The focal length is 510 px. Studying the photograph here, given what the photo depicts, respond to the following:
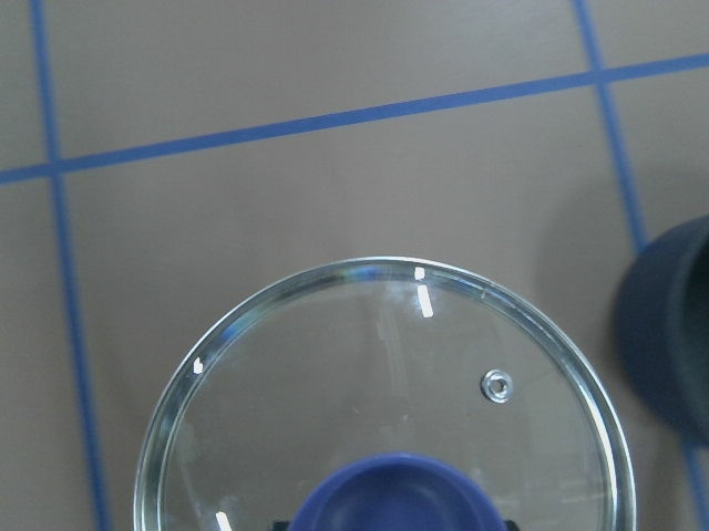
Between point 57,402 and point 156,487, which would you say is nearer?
point 156,487

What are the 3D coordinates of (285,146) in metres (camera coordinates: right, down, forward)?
(-0.050, -0.087, 0.370)

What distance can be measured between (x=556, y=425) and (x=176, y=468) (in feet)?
0.53

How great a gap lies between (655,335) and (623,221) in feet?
0.31

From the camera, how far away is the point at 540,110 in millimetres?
365

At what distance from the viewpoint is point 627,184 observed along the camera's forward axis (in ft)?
1.18

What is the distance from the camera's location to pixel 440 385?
0.772ft

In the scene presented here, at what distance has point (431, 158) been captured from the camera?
0.36 meters

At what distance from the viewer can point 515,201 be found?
360mm

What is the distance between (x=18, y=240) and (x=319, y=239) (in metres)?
0.22

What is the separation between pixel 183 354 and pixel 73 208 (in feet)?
0.44

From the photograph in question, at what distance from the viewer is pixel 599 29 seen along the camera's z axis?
36.8 centimetres

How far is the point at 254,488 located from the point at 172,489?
1.37 inches

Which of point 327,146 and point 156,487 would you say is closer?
point 156,487

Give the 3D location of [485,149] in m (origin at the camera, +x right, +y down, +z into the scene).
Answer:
(0.093, -0.084, 0.364)

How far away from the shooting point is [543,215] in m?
0.36

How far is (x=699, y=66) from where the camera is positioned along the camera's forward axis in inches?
14.30

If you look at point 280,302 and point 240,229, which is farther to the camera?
point 240,229

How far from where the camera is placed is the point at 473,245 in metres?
0.36

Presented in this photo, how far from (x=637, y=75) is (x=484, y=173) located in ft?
0.43

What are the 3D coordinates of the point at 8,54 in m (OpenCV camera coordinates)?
(-0.261, -0.161, 0.384)
